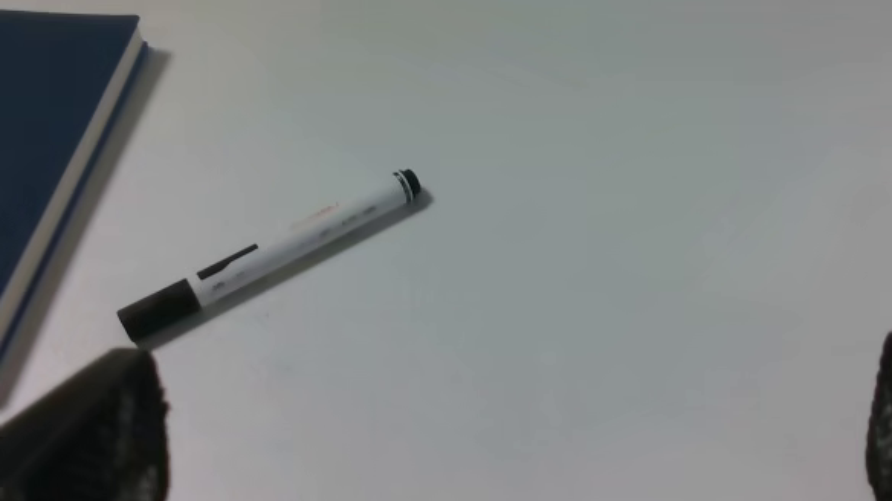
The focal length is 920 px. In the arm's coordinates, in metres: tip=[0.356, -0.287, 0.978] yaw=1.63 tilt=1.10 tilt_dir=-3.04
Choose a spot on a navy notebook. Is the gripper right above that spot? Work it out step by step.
Navy notebook: at (66, 63)
Spot straight below the gripper: below the picture
Offset right in the picture ≈ -0.234 m
Offset up in the picture ≈ 0.298 m
Picture right, in the arm's axes = (cos(yaw), sin(yaw)) = (cos(1.63), sin(1.63)) = (-0.059, 0.998)
Picture up, in the arm's axes = (-sin(yaw), cos(yaw)) = (-0.998, -0.059)
Move = offset right × picture right + offset up × picture up = -0.234 × (-0.059, 0.998) + 0.298 × (-0.998, -0.059) = (-0.284, -0.251) m
New position = tip + move = (0.356, -0.287) + (-0.284, -0.251) = (0.072, -0.538) m
Length of the move = √((-0.284)² + (-0.251)²) = 0.379 m
Lined up (within 0.02 m)? 0.379 ≥ 0.02, so no
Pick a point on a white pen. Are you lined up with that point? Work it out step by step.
White pen: at (185, 298)
Spot straight below the gripper: below the picture
Offset right in the picture ≈ -0.149 m
Offset up in the picture ≈ 0.165 m
Picture right, in the arm's axes = (cos(yaw), sin(yaw)) = (cos(1.63), sin(1.63)) = (-0.059, 0.998)
Picture up, in the arm's axes = (-sin(yaw), cos(yaw)) = (-0.998, -0.059)
Move = offset right × picture right + offset up × picture up = -0.149 × (-0.059, 0.998) + 0.165 × (-0.998, -0.059) = (-0.156, -0.158) m
New position = tip + move = (0.356, -0.287) + (-0.156, -0.158) = (0.200, -0.445) m
Length of the move = √((-0.156)² + (-0.158)²) = 0.222 m
Lined up (within 0.02 m)? 0.222 ≥ 0.02, so no
